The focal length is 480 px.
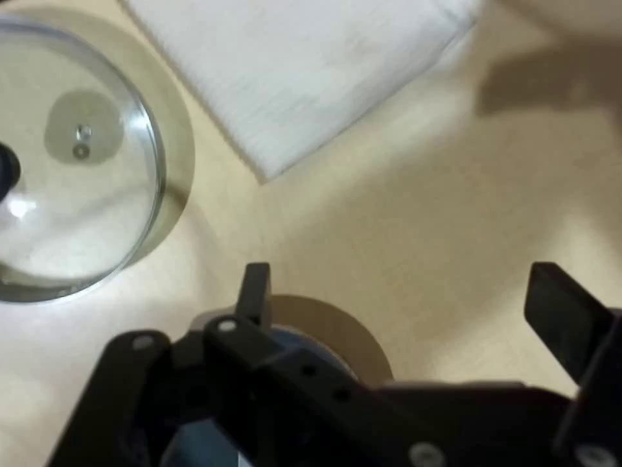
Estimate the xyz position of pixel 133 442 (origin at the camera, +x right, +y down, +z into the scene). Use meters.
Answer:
(-0.030, 0.035, 0.081)

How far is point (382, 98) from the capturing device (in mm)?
353

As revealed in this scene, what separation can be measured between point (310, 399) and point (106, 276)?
12.66 inches

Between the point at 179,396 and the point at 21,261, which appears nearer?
the point at 179,396

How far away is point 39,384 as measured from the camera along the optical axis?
397 millimetres

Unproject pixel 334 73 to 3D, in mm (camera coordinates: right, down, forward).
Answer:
(17, -116, 345)

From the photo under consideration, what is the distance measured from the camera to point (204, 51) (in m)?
0.341

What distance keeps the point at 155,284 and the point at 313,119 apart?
0.181 metres

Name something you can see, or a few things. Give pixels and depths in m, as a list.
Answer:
- pan (207, 445): 0.398 m

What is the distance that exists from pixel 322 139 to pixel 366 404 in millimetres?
290

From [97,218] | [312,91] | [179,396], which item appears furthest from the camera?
[97,218]

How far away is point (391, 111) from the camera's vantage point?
362 mm

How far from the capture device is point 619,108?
0.364m

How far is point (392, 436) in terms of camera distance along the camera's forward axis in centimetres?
7.2

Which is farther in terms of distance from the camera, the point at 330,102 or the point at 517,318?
the point at 517,318

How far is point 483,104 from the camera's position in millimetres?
362

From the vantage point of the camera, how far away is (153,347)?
0.105m

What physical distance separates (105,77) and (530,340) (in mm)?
392
